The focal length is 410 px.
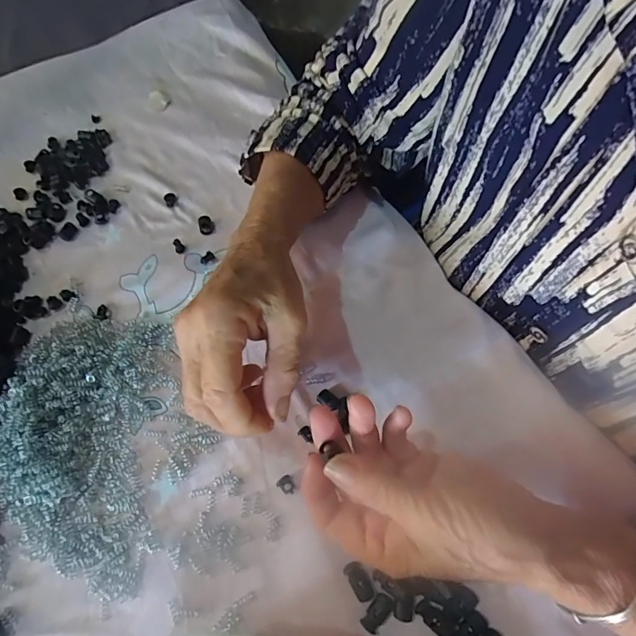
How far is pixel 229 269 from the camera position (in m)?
0.22

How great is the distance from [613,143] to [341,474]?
0.19m

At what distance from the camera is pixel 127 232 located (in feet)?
1.12

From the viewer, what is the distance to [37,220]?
1.120 feet

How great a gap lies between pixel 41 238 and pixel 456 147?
333 mm

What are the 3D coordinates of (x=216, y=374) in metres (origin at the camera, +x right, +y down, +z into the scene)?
(-0.051, 0.028, 0.194)

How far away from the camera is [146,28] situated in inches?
16.78

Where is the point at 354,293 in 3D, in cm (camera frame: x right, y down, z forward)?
(2.5, -1.7, 32.0)

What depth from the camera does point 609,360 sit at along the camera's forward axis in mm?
247

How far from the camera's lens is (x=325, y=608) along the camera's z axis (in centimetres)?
23.3

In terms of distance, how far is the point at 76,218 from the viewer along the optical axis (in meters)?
0.34

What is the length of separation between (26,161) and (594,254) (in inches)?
17.55

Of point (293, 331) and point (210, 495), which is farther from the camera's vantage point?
point (210, 495)

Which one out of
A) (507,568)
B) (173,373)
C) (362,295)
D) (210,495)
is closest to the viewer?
(507,568)

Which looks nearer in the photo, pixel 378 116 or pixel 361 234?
pixel 378 116

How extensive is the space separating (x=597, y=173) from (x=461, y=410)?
0.15 m

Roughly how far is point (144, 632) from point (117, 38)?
20.59 inches

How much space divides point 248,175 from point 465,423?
0.26 meters

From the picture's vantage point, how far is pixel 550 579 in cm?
19.3

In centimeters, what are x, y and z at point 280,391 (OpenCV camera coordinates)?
(-2.2, 4.1, 21.5)

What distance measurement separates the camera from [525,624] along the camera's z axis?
0.23 metres

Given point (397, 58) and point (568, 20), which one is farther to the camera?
point (397, 58)

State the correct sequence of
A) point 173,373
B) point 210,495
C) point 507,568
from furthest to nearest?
point 173,373 → point 210,495 → point 507,568
